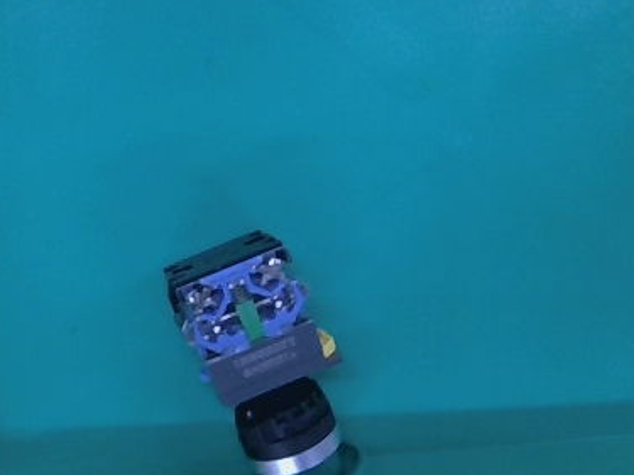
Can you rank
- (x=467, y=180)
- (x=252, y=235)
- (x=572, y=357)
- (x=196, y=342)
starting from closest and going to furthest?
1. (x=196, y=342)
2. (x=252, y=235)
3. (x=467, y=180)
4. (x=572, y=357)

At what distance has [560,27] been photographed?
0.257 m

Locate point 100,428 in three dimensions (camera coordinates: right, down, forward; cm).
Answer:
(-6.6, 5.9, 23.5)

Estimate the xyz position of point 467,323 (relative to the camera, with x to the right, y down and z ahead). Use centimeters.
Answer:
(4.9, 2.9, 26.5)

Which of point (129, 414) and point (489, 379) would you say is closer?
point (129, 414)

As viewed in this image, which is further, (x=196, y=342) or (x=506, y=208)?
(x=506, y=208)

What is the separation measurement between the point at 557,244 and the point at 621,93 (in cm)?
5.2

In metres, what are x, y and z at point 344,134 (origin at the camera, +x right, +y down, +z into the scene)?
(0.008, -0.031, 0.242)

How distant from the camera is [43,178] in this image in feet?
0.716

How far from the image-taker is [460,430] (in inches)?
10.67

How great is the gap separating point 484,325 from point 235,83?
0.375 feet

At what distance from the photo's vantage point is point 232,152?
0.233 meters

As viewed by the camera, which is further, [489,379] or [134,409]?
[489,379]

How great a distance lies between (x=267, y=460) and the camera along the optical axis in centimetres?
22.2

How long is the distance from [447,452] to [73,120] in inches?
6.43

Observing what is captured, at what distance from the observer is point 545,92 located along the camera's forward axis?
0.259m

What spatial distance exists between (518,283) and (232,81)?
0.116 metres

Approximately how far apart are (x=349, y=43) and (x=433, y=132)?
39 millimetres

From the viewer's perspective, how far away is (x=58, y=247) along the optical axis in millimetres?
222

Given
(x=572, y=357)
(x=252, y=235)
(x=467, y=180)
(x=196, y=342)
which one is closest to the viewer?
(x=196, y=342)

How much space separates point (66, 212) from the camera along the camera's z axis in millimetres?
222

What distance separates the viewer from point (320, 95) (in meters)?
0.238

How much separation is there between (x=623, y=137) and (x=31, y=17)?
0.618 ft
